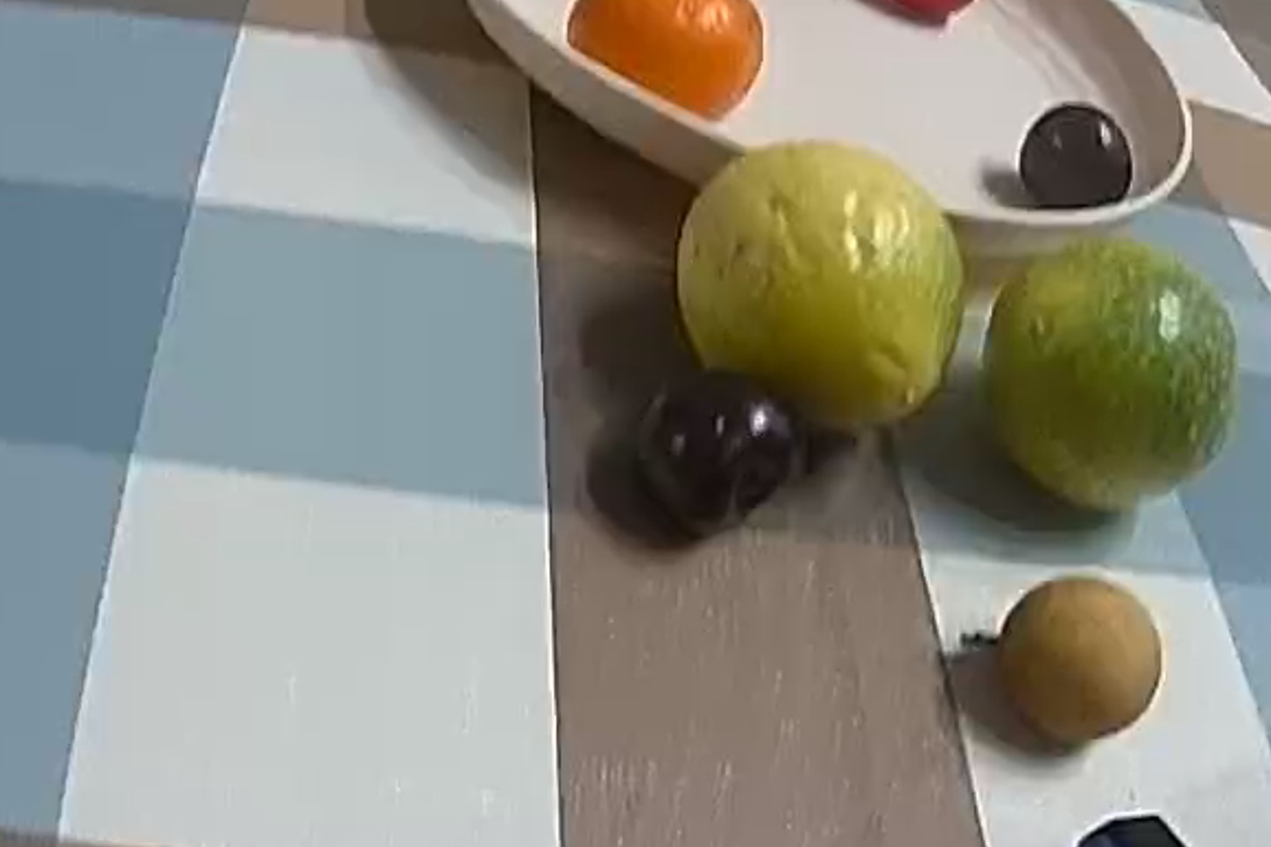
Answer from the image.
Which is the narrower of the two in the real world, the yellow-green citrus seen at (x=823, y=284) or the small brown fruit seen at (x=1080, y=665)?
the small brown fruit
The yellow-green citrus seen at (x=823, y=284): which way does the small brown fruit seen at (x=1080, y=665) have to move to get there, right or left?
left
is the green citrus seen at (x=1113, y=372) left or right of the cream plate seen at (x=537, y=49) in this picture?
right
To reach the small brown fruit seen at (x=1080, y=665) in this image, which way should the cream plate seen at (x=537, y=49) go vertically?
down
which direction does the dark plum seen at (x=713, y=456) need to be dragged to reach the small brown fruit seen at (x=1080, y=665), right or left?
right
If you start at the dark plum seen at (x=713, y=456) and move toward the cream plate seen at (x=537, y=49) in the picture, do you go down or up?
up
